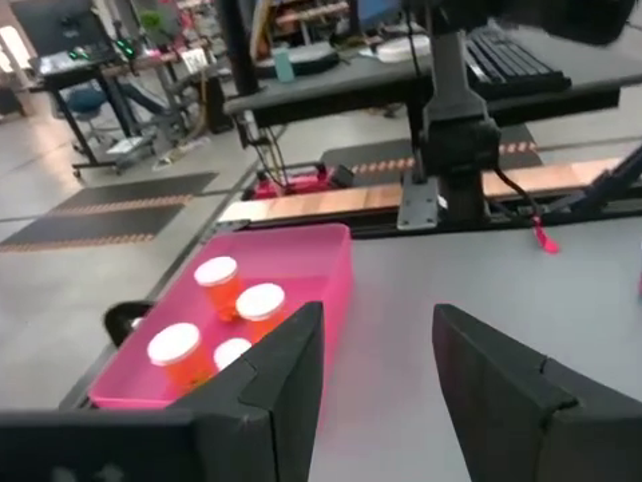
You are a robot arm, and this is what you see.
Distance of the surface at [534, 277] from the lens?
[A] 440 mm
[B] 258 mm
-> [A]
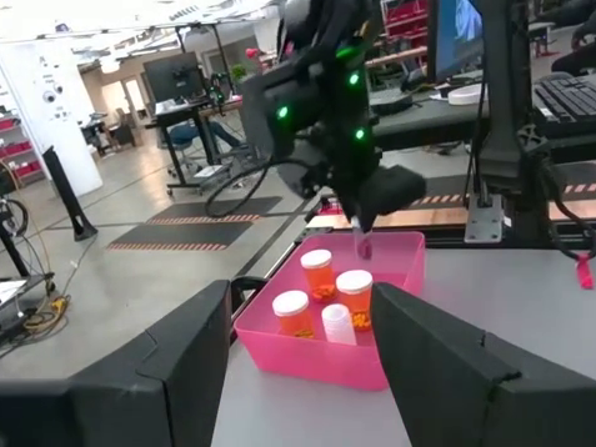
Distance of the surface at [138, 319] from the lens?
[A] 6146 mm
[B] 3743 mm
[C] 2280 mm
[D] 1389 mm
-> [C]
